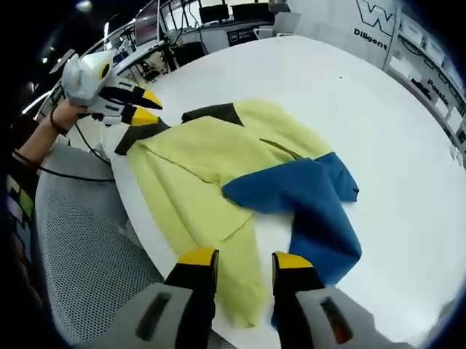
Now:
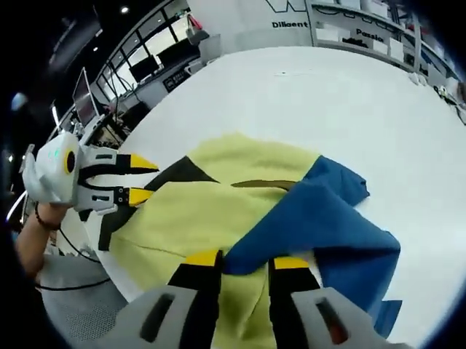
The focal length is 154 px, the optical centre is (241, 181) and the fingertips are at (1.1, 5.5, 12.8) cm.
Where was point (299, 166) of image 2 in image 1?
[313, 151]
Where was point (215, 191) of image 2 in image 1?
[242, 136]
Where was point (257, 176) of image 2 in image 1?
[279, 141]
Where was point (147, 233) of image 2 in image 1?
[168, 146]
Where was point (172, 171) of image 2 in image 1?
[215, 109]
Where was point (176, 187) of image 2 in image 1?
[212, 122]
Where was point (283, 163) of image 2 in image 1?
[303, 143]
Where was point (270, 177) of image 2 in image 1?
[289, 147]
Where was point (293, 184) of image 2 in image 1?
[302, 158]
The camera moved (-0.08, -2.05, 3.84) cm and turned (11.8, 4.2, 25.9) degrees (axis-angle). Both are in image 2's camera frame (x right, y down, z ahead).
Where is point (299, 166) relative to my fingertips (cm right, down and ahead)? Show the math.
Match in image 1: (313, 151)
Lens distortion: too large to triangulate
Depth: about 16.1 cm
Right of the camera: about 6.4 cm
Down from the camera: about -1.6 cm
From the fingertips = (right, down, depth) - fingertips = (6.4, -1.6, 16.1) - (1.1, 5.5, 12.8) = (5.3, -7.1, 3.3) cm
If I closed now, would that point be between the fingertips? no
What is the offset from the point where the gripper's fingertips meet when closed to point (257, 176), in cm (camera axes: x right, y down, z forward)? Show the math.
Match in image 1: (279, 141)
Lens distortion: too large to triangulate
Depth: about 17.0 cm
Right of the camera = (x - centre x) * depth / focal length = (257 - 241) * 17.0 / 154 = 1.8 cm
Down from the camera = (y - centre y) * depth / focal length = (176 - 181) * 17.0 / 154 = -0.6 cm
From the fingertips = (right, down, depth) - fingertips = (1.8, -0.6, 17.0) - (1.1, 5.5, 12.8) = (0.7, -6.1, 4.2) cm
If I closed now, would that point be between the fingertips? no
